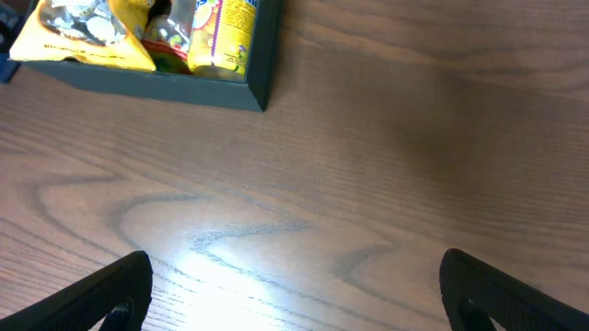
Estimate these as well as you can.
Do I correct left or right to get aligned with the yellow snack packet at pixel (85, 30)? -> The yellow snack packet at pixel (85, 30)? left.
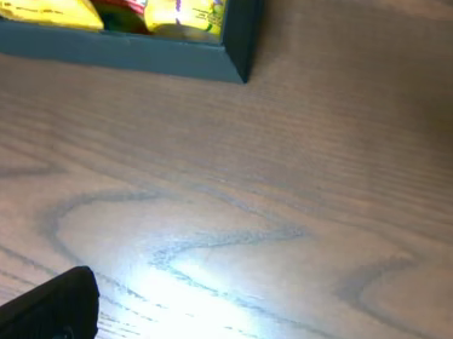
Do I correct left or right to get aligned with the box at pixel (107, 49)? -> The box at pixel (107, 49)? left.
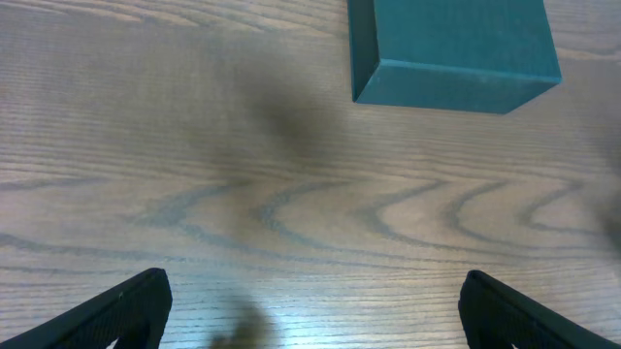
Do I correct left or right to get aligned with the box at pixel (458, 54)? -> The box at pixel (458, 54)? right.
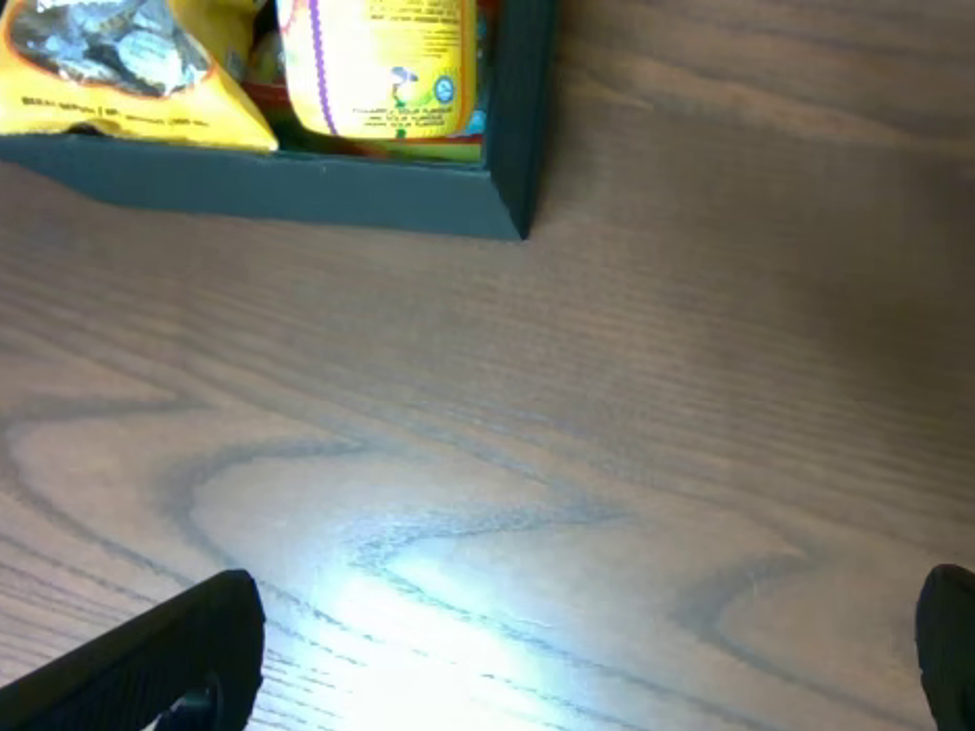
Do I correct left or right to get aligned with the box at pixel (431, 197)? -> The box at pixel (431, 197)? left.
